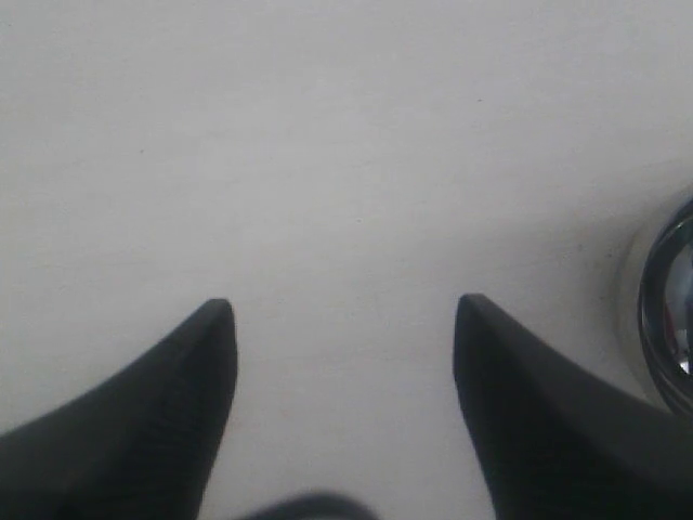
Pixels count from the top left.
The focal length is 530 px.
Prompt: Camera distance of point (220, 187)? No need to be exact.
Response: Close to 32 cm.

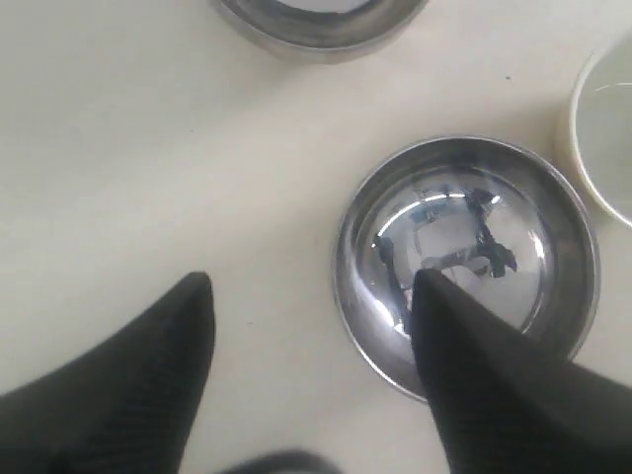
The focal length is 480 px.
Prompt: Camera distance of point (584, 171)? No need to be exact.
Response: Close to 28 cm.

